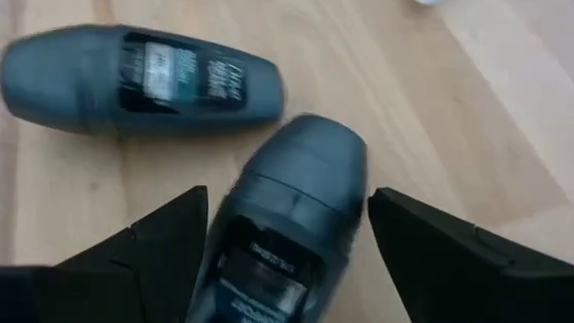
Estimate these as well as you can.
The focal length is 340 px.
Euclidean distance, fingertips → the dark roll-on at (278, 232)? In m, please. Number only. 0.018
